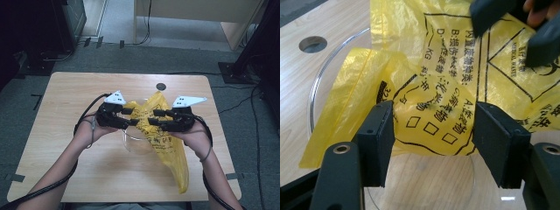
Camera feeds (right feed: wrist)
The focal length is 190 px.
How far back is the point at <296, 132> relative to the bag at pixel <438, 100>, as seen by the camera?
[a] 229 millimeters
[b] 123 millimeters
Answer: [b]
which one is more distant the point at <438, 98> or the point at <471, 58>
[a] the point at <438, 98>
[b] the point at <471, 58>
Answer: [b]
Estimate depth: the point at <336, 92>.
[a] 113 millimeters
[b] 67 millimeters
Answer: [a]
